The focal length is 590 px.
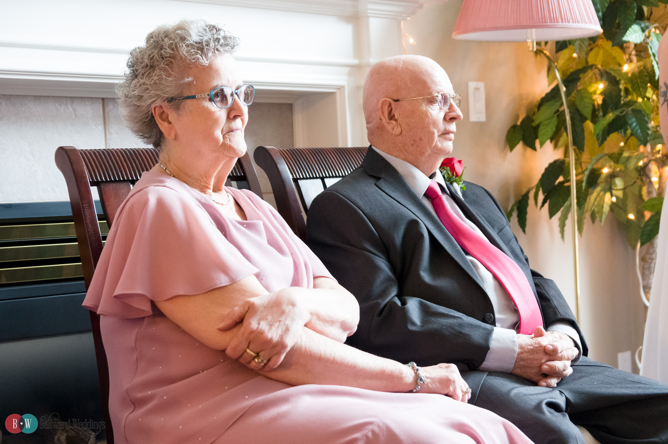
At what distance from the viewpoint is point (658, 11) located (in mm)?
2629

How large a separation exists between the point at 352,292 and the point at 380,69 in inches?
25.9

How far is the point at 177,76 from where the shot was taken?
117cm

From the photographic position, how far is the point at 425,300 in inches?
55.2

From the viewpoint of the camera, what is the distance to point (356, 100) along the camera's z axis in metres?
2.15

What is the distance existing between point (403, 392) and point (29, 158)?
1.34 m

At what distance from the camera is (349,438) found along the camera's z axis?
90cm

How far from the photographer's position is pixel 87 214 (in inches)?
51.4

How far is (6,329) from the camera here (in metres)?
1.62

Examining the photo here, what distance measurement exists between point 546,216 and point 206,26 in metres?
1.94

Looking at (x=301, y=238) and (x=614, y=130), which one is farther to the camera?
(x=614, y=130)

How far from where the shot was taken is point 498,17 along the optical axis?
1.91 metres

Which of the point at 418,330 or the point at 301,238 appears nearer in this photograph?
the point at 418,330

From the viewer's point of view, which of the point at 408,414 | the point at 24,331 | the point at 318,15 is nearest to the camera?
the point at 408,414

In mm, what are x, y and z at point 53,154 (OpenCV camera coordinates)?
(-861, -208, 1813)

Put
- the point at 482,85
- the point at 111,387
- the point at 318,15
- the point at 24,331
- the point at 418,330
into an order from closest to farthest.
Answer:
1. the point at 111,387
2. the point at 418,330
3. the point at 24,331
4. the point at 318,15
5. the point at 482,85

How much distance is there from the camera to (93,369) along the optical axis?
179 centimetres

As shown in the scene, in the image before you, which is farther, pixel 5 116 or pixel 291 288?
pixel 5 116

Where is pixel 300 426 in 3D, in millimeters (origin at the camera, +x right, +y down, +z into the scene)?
(-53, 323, 934)

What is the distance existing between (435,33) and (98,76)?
1297mm

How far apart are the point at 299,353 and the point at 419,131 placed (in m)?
0.81

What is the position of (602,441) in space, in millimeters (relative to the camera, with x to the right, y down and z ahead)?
(583, 476, 1286)

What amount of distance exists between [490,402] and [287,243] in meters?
0.55
